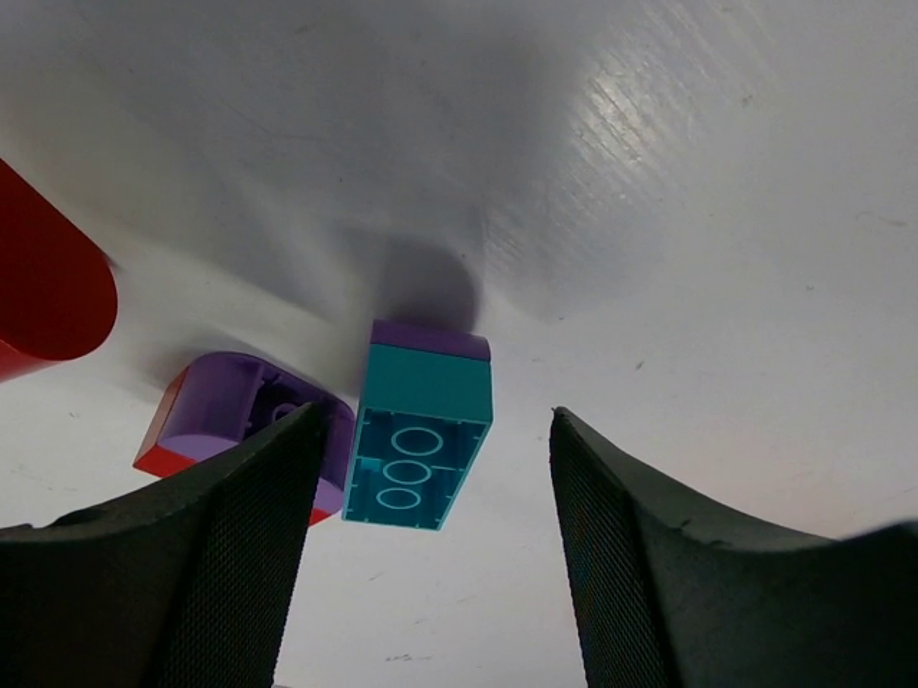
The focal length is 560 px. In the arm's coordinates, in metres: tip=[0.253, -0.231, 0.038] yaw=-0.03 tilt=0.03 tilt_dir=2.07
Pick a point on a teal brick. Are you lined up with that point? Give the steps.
Teal brick: at (420, 445)
Spot straight below the gripper: (434, 414)
Gap right in the picture ≈ -0.004 m
Gap up in the picture ≈ -0.003 m
Picture right, in the arm's axes = (cos(yaw), sin(yaw)) = (cos(-0.03), sin(-0.03)) = (1.000, -0.030)
Picture up, in the arm's axes = (-sin(yaw), cos(yaw)) = (0.030, 1.000)
Move = gap right · picture right + gap up · picture up = -0.004 · (1.000, -0.030) + (-0.003) · (0.030, 1.000) = (-0.004, -0.003) m
Target = tip + move = (0.253, -0.231) + (-0.004, -0.003) = (0.249, -0.234) m
Distance to move = √((-0.004)² + (-0.003)²) = 0.005 m
Lined up (within 0.02 m)? 0.005 < 0.02, so yes
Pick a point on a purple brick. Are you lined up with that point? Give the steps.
Purple brick: at (431, 340)
Spot straight below the gripper: (434, 414)
Gap right in the picture ≈ -0.001 m
Gap up in the picture ≈ 0.013 m
Picture right, in the arm's axes = (cos(yaw), sin(yaw)) = (cos(-0.03), sin(-0.03)) = (1.000, -0.030)
Picture up, in the arm's axes = (-sin(yaw), cos(yaw)) = (0.030, 1.000)
Move = gap right · picture right + gap up · picture up = -0.001 · (1.000, -0.030) + 0.013 · (0.030, 1.000) = (-0.001, 0.013) m
Target = tip + move = (0.253, -0.231) + (-0.001, 0.013) = (0.252, -0.218) m
Distance to move = √((-0.001)² + 0.013²) = 0.013 m
Lined up (within 0.02 m)? 0.013 < 0.02, so yes
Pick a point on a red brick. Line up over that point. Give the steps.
Red brick: at (45, 287)
Spot straight below the gripper: (434, 414)
Gap right in the picture ≈ -0.092 m
Gap up in the picture ≈ 0.034 m
Picture right, in the arm's axes = (cos(yaw), sin(yaw)) = (cos(-0.03), sin(-0.03)) = (1.000, -0.030)
Picture up, in the arm's axes = (-sin(yaw), cos(yaw)) = (0.030, 1.000)
Move = gap right · picture right + gap up · picture up = -0.092 · (1.000, -0.030) + 0.034 · (0.030, 1.000) = (-0.091, 0.037) m
Target = tip + move = (0.253, -0.231) + (-0.091, 0.037) = (0.162, -0.194) m
Distance to move = √((-0.091)² + 0.037²) = 0.098 m
Lined up to begin with (within 0.02 m)? 0.098 ≥ 0.02, so no
